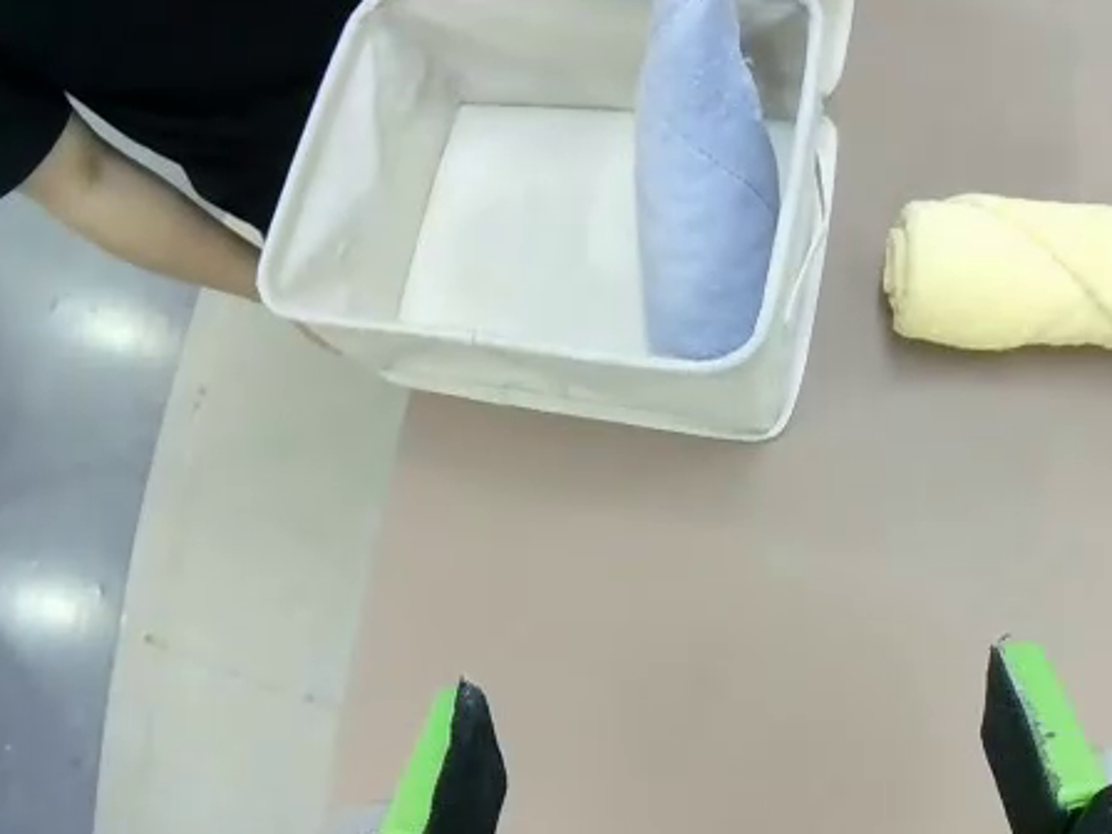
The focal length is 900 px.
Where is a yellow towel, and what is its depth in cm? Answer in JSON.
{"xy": [986, 274], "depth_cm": 44.7}
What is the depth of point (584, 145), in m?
0.586
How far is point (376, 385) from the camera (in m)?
1.600
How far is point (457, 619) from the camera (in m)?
0.542
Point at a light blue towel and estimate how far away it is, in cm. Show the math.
Position in the image: (706, 155)
Opposite edges: (639, 150), (773, 150)
Apparent span = 773 − 639 = 134 px
True span ≈ 7.0 cm
Depth = focal length × true span ÷ apparent span = 900 × 7.0 ÷ 134 = 47.0 cm
